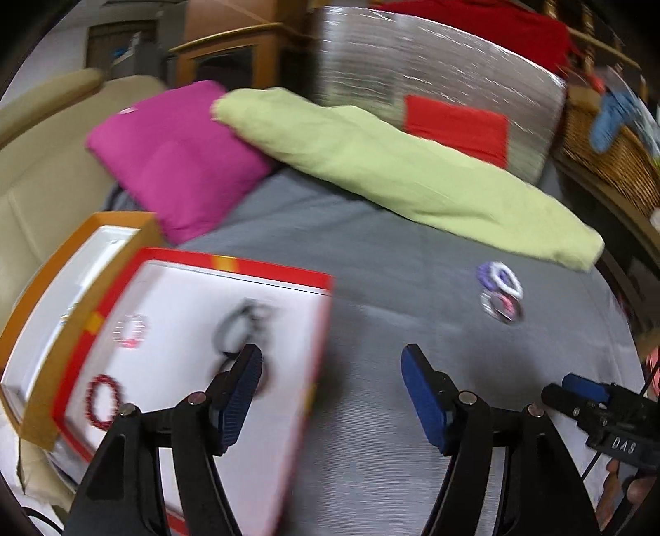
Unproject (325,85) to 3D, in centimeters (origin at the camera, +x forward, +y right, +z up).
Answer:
(76.0, -1.7, 76.0)

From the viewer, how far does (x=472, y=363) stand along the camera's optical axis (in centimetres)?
22.9

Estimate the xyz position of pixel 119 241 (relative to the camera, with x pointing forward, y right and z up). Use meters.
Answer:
(0.310, -0.349, 0.069)

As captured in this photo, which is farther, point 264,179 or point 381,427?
point 264,179

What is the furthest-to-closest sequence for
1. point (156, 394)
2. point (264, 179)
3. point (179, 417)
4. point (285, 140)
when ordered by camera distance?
point (264, 179) > point (285, 140) > point (156, 394) > point (179, 417)

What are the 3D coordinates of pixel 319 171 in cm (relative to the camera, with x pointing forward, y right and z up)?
(39.3, -1.7, 18.5)

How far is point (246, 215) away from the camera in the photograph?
0.385 m

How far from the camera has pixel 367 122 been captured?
540 millimetres

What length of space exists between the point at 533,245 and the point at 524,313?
203mm

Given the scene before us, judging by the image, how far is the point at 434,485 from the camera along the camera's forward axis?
0.471 ft

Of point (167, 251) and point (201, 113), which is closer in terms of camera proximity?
point (167, 251)

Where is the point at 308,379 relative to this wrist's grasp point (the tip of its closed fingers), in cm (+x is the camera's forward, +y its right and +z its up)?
(4.9, -1.6, -3.7)

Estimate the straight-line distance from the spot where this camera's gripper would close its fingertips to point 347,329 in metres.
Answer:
0.124

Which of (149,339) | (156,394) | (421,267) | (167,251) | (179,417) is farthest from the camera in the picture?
(421,267)

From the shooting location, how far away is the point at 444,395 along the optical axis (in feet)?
0.246

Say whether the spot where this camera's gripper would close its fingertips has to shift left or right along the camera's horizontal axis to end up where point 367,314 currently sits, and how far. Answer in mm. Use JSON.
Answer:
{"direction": "right", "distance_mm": 41}

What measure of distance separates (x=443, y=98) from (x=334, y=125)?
667mm

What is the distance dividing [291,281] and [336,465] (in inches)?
7.29

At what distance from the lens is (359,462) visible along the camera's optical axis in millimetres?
161

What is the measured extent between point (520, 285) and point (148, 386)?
51.2 cm

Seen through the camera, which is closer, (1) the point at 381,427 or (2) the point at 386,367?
(1) the point at 381,427

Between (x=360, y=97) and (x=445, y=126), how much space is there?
1.108 ft

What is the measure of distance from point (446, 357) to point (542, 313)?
0.695ft

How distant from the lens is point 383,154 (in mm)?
371

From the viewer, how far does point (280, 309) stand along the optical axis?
0.256 meters

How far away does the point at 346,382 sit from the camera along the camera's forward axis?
0.692 feet

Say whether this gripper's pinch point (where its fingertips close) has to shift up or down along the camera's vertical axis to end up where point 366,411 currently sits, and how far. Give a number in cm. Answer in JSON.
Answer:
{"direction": "down", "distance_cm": 7.3}
